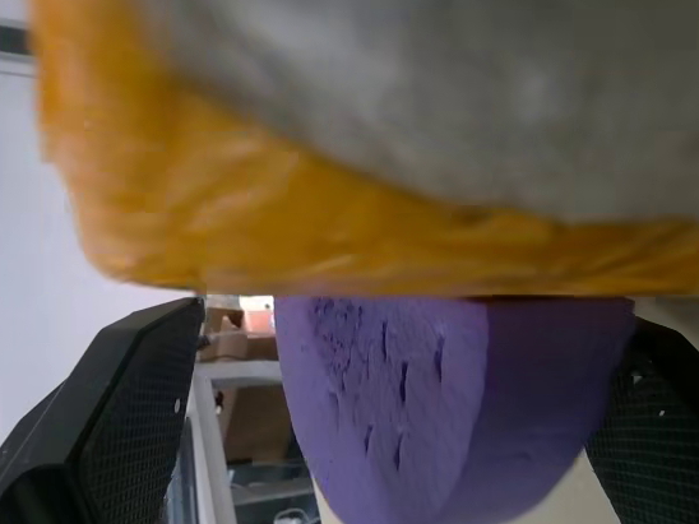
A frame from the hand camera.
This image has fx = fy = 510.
What's the distance to the point at (61, 451) from the camera position in metres?
0.055 m.

is the point at (383, 43) more distant from the lens than the point at (411, 490)
No.

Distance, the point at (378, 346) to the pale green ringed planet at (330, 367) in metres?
No pale green ringed planet in view, so I can't say.

If I drew a straight line from the purple foam disc at (431, 403) to the point at (475, 306), how long would it be in metres?
0.018 m.

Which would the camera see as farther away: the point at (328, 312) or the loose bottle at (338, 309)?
I can't see the loose bottle here.

